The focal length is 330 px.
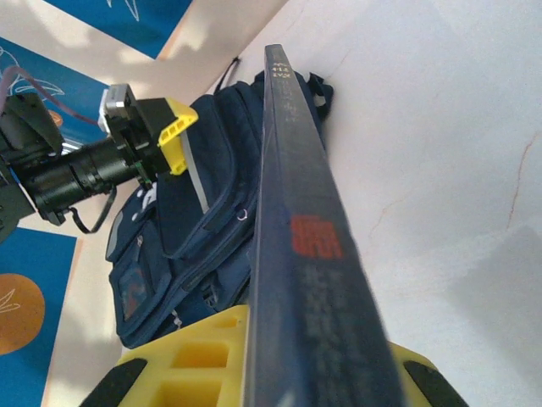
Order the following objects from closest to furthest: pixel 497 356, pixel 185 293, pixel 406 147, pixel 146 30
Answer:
pixel 497 356 → pixel 406 147 → pixel 185 293 → pixel 146 30

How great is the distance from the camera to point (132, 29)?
0.615 metres

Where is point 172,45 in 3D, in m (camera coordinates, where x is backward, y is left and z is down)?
(-0.650, 0.191, -0.311)

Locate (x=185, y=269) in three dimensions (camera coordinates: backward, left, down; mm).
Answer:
(-414, 105, 82)

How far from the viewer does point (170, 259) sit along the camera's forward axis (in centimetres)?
44.1

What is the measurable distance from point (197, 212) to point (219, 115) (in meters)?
0.126

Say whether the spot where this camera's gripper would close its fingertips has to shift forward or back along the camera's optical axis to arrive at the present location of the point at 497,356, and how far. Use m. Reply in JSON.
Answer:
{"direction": "forward", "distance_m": 0.128}

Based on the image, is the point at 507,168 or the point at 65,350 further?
the point at 65,350

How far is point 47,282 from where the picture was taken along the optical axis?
0.752 metres

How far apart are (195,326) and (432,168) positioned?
27.6cm

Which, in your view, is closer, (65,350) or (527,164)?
(527,164)

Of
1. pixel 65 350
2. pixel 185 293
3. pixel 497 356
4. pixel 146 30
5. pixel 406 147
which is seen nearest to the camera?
pixel 497 356

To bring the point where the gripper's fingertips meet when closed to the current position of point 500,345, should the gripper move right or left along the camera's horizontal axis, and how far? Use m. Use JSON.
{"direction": "right", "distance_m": 0.155}

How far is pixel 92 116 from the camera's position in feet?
2.644

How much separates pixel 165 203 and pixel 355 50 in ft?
1.051

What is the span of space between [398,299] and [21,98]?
1.364ft

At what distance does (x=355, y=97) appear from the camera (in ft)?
1.274

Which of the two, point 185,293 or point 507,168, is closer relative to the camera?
point 507,168

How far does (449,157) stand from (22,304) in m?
0.843

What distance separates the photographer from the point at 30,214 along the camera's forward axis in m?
0.337

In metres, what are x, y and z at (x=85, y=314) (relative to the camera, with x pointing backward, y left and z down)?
(-0.779, 0.433, 0.261)

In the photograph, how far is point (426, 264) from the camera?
10.83 inches

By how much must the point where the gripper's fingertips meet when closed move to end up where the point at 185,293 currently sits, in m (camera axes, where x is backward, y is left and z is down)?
(-0.325, 0.107, 0.080)

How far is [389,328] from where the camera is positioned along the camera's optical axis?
0.936ft

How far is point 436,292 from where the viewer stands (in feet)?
0.862

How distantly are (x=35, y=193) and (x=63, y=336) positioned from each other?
540 mm

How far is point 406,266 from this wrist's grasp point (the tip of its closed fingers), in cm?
22.8
